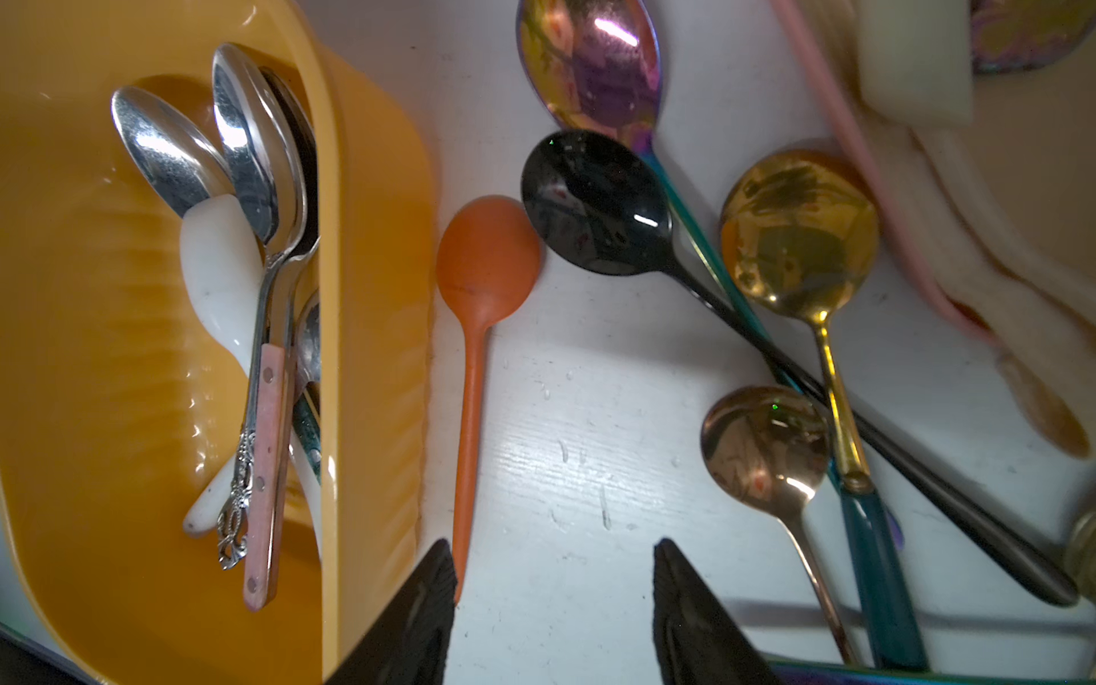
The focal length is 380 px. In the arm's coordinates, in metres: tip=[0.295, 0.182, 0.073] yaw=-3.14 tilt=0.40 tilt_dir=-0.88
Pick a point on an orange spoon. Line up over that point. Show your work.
Orange spoon: pixel (486, 254)
Spot straight below the gripper: (588, 450)
Offset right in the picture ~ -0.036 m
Offset up in the picture ~ 0.071 m
Picture right, in the arm's axes = (cos(yaw), sin(yaw)) = (cos(-3.14), sin(-3.14)) = (-1.000, -0.002)
Picture up, in the arm's axes = (-sin(yaw), cos(yaw)) = (0.002, -1.000)
Move = offset right * picture right + offset up * picture up = -0.036 * (-1.000, -0.002) + 0.071 * (0.002, -1.000) = (0.036, -0.071) m
Target = tip + move = (0.295, 0.182) + (0.036, -0.071) = (0.331, 0.111) m
Distance to move = sqrt(0.036**2 + (-0.071)**2) = 0.080 m
Already lined up (within 0.02 m)? 0.080 >= 0.02, so no
